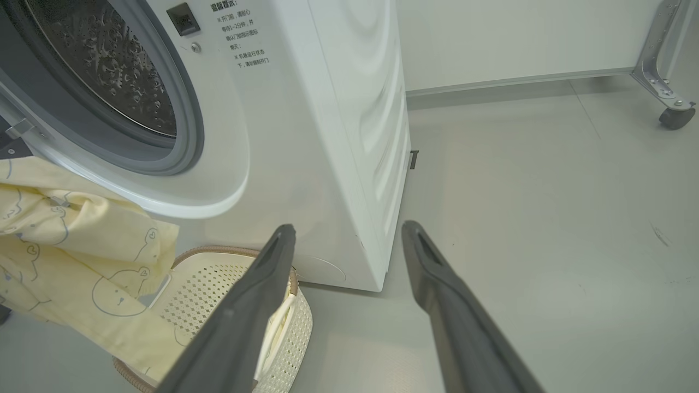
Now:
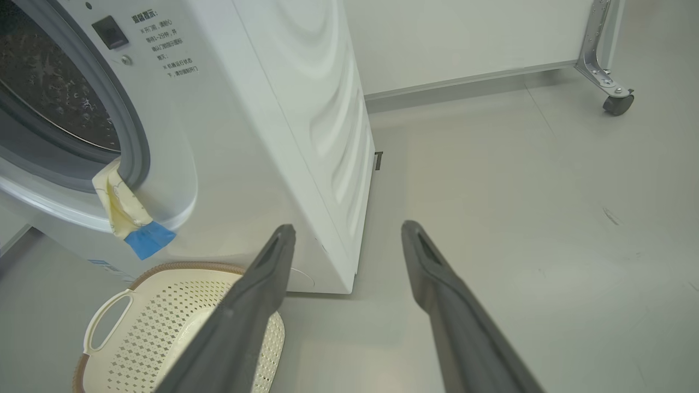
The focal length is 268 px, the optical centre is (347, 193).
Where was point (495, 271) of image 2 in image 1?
[532, 283]
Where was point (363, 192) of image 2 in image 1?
[398, 191]
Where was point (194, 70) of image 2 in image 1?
[265, 61]
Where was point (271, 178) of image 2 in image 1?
[322, 173]
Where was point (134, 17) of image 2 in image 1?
[213, 6]
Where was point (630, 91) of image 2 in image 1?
[691, 105]
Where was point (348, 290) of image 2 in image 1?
[379, 288]
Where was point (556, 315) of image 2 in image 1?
[595, 335]
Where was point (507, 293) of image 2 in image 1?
[543, 307]
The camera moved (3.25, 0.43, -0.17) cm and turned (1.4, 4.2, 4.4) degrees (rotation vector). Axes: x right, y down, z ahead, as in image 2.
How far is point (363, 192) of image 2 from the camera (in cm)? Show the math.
Same point in image 1: (398, 191)
Lens distortion: small
Corrected for the turn = (398, 191) rotated by (-1.4, -4.2, -4.4) degrees = (378, 194)
Disparity in x = 378 − 363 = 15 px
Pixels from centre = 378 − 347 = 31 px
Depth = (focal length × move right − pixels from centre × move ahead) / disparity = (268 × 3.25 − 31 × (-0.17)) / 15 = (871 − (-5.27)) / 15 = 876.27 / 15 = 58.4 cm
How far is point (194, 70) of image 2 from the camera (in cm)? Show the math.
Same point in image 1: (265, 61)
Lens distortion: small
Corrected for the turn = (265, 61) rotated by (-1.4, -4.2, -4.4) degrees = (234, 73)
Disparity in x = 234 − 194 = 40 px
Pixels from centre = 234 − 347 = -113 px
Depth = (focal length × move right − pixels from centre × move ahead) / disparity = (268 × 3.25 − (-113) × (-0.17)) / 40 = (871 − 19.21) / 40 = 851.79 / 40 = 21.3 cm
